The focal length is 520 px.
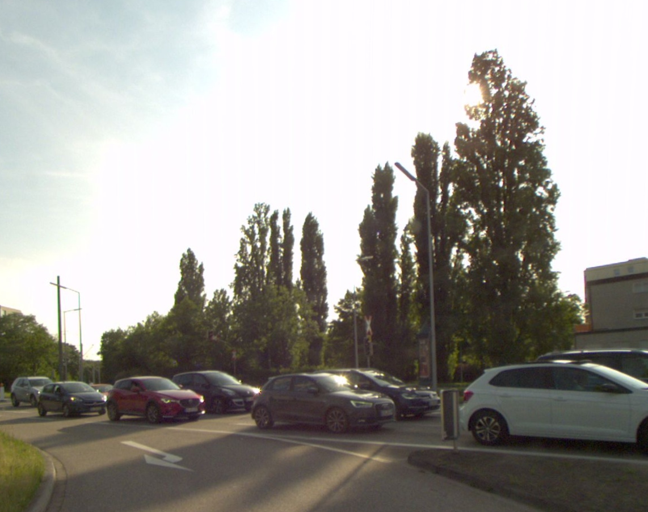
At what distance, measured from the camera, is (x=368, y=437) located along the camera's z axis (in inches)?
447

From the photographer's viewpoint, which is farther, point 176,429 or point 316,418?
point 176,429

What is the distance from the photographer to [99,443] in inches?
475

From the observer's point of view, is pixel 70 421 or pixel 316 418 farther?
pixel 70 421

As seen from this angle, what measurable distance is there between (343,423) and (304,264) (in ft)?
216

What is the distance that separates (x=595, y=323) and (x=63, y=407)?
6436 centimetres

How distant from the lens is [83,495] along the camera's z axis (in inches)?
262

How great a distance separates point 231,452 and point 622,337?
64.6 meters

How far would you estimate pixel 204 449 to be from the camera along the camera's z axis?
34.5 feet

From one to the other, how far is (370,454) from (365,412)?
6.65ft

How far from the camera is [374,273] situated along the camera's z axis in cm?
6303

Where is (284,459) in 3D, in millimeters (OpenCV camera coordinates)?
(-733, 3723, 8978)

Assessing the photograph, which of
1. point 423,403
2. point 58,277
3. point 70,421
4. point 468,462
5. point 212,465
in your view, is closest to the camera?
point 468,462

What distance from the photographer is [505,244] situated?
157ft

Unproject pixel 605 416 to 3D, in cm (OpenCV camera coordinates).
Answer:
(422, 243, 784)

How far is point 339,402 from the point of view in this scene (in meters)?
11.4

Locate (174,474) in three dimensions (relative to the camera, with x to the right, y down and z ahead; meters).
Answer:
(-2.49, 3.58, 7.86)

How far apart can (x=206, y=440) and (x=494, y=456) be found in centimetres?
675

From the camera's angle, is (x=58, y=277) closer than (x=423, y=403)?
No

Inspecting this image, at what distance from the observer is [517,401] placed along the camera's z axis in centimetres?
872

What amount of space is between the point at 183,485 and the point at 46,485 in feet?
7.07

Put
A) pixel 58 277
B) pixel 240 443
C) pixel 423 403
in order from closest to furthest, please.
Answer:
pixel 240 443 < pixel 423 403 < pixel 58 277

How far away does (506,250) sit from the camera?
46631 millimetres
